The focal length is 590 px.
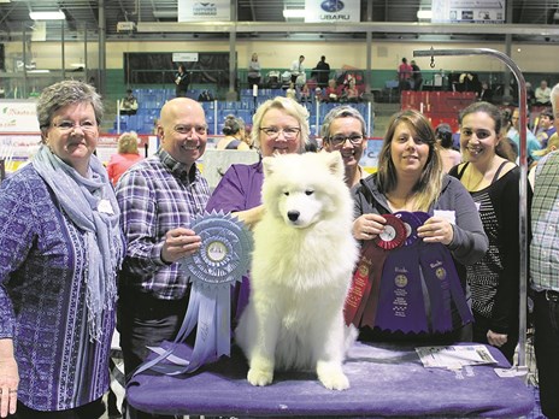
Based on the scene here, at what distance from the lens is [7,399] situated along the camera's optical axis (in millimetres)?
1828

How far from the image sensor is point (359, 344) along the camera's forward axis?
235 centimetres

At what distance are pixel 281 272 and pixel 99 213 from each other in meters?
0.68

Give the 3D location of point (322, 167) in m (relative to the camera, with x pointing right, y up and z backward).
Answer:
(0.14, 0.14, -1.91)

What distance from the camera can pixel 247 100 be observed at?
57.1 ft

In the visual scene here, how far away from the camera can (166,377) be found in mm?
2057

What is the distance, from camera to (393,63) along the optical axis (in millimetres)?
19034

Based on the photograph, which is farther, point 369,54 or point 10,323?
point 369,54

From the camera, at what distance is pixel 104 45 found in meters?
19.8

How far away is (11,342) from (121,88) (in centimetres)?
1831

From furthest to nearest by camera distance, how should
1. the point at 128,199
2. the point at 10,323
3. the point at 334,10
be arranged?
the point at 334,10
the point at 128,199
the point at 10,323

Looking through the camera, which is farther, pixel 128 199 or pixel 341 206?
pixel 128 199

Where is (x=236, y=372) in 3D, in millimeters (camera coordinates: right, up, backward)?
(-150, -574, -2073)

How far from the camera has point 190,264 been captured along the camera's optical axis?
201cm

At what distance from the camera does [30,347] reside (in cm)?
194

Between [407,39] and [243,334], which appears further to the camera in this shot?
[407,39]

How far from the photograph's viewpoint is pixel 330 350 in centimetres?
197

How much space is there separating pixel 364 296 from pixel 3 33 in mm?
17907

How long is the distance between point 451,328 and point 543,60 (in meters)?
19.2

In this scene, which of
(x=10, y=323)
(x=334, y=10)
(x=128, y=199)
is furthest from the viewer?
(x=334, y=10)

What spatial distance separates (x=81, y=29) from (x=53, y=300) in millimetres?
19150

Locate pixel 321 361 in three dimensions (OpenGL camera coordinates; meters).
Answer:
(0.14, -0.51, -1.97)

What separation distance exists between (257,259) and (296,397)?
0.46 m
